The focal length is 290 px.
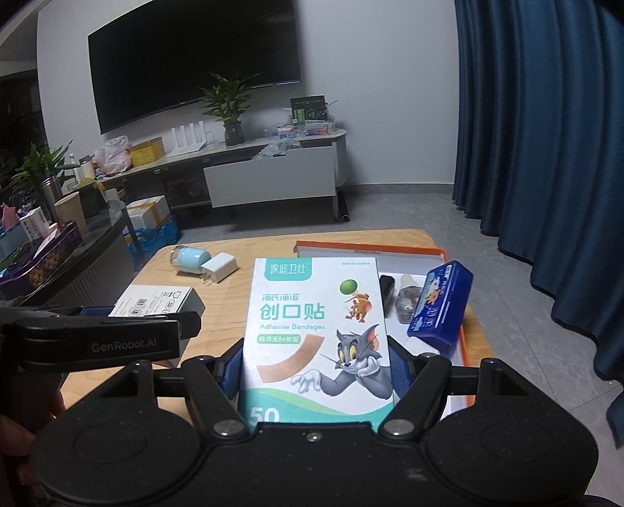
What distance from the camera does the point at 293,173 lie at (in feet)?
4.016

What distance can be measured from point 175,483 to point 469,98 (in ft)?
5.516

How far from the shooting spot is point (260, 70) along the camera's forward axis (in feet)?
4.124

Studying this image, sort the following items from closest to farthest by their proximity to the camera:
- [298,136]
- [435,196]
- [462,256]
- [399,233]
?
[399,233] < [462,256] < [298,136] < [435,196]

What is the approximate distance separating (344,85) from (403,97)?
13.52 inches

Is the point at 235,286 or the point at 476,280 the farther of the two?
the point at 476,280

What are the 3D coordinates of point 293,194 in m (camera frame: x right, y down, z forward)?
(-0.102, -0.383, 1.282)

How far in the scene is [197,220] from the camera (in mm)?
1680

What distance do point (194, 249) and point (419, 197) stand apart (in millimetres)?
1571

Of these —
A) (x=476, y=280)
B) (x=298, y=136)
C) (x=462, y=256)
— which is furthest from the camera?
(x=298, y=136)

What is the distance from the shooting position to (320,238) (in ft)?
1.806

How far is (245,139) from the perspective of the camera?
4.804 ft

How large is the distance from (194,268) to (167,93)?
1.518m

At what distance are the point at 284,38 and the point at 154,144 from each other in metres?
0.966

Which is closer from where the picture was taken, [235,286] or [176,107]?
[235,286]

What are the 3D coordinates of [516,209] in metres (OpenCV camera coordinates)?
(0.853, -0.293, 1.003)

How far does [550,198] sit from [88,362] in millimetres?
1279

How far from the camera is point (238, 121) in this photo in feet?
4.323

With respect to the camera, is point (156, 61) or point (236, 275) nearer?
point (236, 275)

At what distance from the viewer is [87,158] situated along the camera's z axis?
130.9 cm

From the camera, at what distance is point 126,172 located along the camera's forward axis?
1.343 metres

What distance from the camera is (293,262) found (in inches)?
5.82

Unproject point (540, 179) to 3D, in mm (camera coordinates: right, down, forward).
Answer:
(892, -394, 850)
